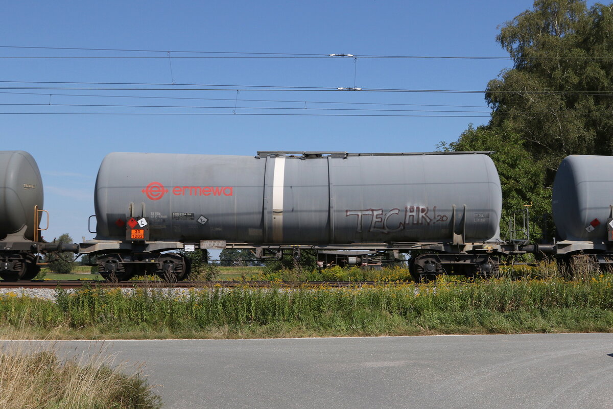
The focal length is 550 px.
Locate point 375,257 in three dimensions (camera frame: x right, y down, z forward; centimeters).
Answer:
(220, 167, 1741)

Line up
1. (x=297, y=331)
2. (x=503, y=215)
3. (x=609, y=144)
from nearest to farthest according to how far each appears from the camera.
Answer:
1. (x=297, y=331)
2. (x=503, y=215)
3. (x=609, y=144)

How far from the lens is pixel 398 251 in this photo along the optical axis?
17.0m

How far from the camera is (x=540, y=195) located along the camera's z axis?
31.2 meters

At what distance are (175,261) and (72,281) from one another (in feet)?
10.6

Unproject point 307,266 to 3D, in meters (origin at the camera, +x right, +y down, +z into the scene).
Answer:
(0.03, 2.42, 21.42)

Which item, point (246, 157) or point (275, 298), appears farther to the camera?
point (246, 157)

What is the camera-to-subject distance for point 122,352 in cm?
845

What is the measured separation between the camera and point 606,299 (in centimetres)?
1152

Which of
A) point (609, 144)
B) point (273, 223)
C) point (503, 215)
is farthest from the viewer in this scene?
point (609, 144)

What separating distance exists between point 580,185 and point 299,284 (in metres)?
9.99

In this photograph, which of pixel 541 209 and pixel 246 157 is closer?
pixel 246 157

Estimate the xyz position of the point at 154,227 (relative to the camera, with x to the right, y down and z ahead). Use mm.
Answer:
(-4583, 706, 16438)

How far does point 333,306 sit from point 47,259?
10700 mm

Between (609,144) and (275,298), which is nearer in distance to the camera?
(275,298)

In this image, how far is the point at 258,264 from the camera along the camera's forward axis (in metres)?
17.8

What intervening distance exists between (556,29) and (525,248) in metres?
33.1

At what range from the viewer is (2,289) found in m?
15.2

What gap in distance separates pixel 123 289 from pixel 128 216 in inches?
102

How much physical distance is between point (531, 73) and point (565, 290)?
3542 centimetres

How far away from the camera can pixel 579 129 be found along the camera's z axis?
38094 mm

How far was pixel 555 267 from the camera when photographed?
43.4ft

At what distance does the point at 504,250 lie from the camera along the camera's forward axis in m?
17.2
